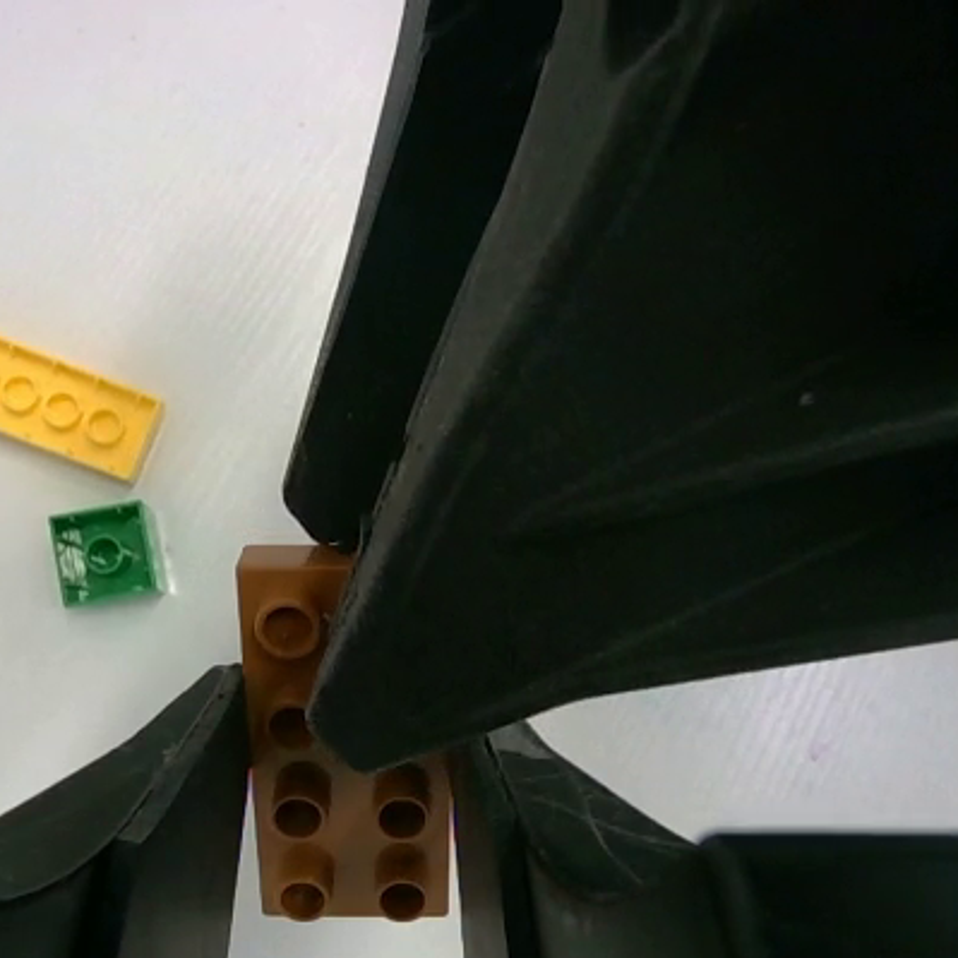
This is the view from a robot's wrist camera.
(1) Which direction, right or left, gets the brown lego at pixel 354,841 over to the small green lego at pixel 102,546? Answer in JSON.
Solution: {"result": "left"}
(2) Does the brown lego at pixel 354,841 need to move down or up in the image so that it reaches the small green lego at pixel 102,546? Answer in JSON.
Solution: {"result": "up"}
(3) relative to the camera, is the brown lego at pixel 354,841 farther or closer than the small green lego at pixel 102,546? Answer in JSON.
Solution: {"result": "closer"}
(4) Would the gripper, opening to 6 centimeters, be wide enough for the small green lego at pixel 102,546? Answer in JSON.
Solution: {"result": true}
